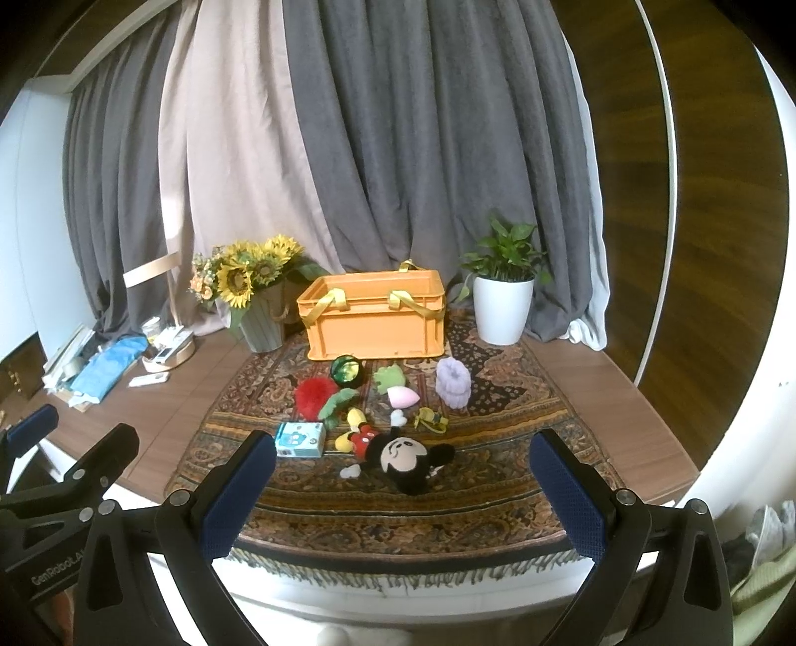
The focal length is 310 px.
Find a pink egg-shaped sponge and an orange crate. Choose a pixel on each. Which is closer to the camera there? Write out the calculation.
Pink egg-shaped sponge: pixel (402, 398), depth ≈ 49.0 cm
Orange crate: pixel (377, 315), depth ≈ 60.0 cm
Compare the depths: 49.0 < 60.0
Closer to the camera: pink egg-shaped sponge
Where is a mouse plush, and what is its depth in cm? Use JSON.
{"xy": [407, 463], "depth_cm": 34.4}
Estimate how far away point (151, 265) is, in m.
0.54
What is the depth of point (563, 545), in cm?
25.6
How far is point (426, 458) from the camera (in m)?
0.35
